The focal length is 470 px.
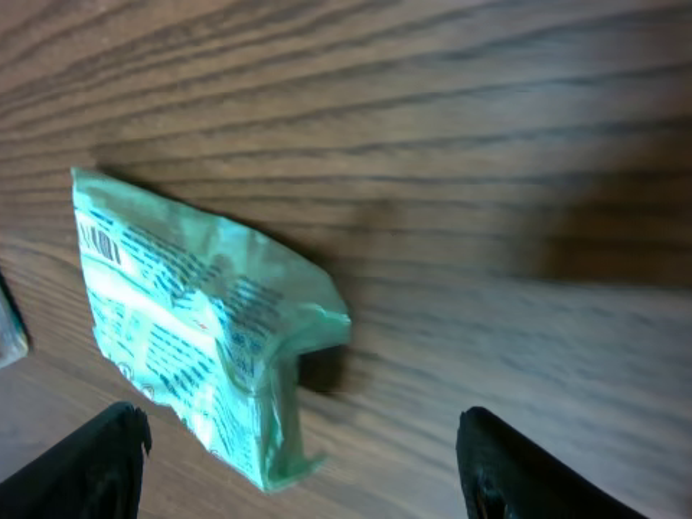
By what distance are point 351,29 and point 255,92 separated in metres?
0.033

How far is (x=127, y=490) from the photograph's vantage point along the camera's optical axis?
0.278ft

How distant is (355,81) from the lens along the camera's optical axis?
0.383ft

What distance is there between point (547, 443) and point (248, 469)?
0.268 ft

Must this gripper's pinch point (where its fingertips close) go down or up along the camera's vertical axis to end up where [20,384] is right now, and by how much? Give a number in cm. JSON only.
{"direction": "down", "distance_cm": 4.7}

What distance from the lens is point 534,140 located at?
104mm

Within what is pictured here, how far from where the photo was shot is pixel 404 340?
13.9 centimetres

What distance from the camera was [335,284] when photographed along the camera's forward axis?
0.143 metres

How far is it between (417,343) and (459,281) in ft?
0.080

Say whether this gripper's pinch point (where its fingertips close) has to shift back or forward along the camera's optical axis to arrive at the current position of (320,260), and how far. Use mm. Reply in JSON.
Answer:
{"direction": "forward", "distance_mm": 47}

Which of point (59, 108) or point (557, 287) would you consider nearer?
point (557, 287)

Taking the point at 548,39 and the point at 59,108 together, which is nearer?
the point at 548,39

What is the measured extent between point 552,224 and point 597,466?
0.067m

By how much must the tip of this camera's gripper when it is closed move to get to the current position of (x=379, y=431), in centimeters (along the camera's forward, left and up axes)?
(6.3, -1.8, -2.3)

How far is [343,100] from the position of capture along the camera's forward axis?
0.120m

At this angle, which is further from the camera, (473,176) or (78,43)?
(78,43)

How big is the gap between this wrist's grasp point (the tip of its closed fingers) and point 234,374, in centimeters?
3.2

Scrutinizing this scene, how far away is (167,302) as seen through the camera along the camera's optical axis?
0.135m

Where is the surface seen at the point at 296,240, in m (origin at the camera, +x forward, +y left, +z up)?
(0.143, 0.015, 0.006)

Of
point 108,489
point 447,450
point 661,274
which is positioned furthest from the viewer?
point 447,450

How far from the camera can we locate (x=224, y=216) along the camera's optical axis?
0.502 ft

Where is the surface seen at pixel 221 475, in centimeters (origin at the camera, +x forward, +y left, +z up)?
(21.3, 5.8, -10.0)

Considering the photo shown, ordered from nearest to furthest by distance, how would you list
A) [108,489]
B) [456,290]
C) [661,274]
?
[108,489] < [661,274] < [456,290]

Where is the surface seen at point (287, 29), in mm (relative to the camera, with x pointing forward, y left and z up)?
(120, 15, 60)

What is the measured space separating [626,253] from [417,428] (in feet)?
0.263

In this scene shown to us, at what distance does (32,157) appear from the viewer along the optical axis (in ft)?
0.630

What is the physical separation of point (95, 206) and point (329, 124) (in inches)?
3.28
